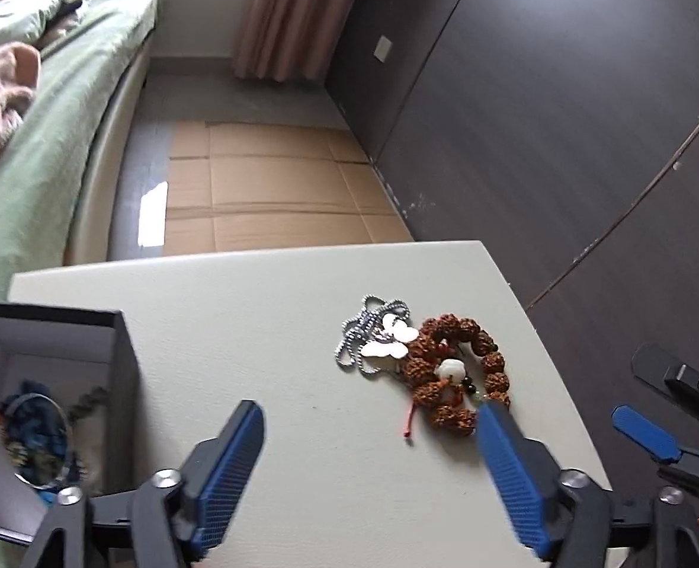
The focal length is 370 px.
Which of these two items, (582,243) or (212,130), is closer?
(582,243)

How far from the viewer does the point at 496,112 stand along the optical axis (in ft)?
2.378

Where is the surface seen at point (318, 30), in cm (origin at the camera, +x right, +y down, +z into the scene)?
(-14.0, -105.7, 125.2)

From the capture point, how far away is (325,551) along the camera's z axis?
159mm

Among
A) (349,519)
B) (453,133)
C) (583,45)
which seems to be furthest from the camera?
(453,133)

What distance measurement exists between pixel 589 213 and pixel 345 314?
1.800 ft

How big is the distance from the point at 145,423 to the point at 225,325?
0.082 metres

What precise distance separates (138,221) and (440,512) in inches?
34.62

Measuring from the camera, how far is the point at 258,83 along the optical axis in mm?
1400

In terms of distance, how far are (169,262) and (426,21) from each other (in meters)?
1.082

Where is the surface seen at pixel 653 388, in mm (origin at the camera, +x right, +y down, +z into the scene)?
(127, 42, 109)

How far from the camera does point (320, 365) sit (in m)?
0.231

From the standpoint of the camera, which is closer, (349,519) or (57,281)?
(349,519)

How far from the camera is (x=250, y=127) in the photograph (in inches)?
46.05

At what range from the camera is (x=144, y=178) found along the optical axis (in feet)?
2.865

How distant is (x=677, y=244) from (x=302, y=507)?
2.036 feet

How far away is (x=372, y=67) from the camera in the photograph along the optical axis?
117.3 cm

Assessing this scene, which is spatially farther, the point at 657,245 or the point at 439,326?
the point at 657,245

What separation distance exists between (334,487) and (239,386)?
8.1 centimetres

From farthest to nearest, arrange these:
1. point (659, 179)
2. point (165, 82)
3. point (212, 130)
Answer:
point (165, 82), point (212, 130), point (659, 179)

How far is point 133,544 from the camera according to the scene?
47 mm

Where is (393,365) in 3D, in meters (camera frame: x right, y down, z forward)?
(0.030, 0.056, 0.247)

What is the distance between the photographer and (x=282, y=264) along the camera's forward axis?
0.271 metres
